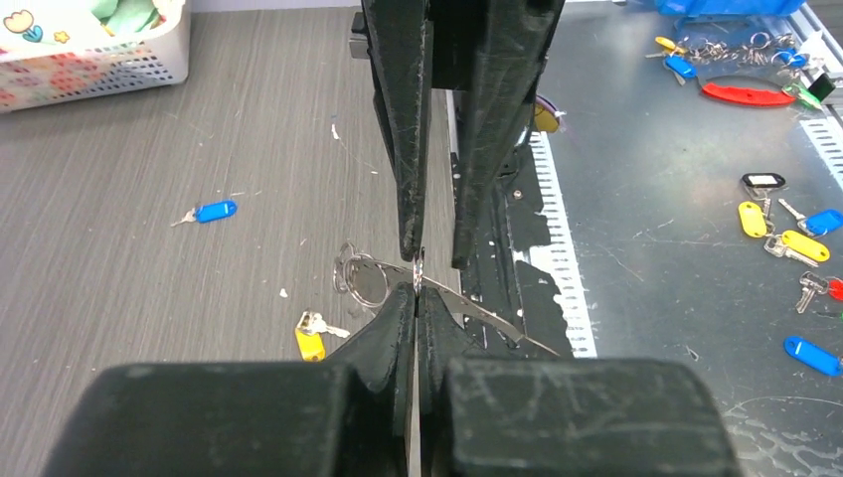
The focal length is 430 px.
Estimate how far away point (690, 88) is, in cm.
59.8
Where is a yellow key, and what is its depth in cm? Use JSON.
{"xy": [803, 243], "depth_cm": 46.9}
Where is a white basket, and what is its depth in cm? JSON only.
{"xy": [138, 64], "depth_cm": 56.6}
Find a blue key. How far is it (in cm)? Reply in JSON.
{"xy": [218, 211], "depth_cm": 51.3}
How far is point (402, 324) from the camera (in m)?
0.104
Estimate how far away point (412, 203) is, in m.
0.137
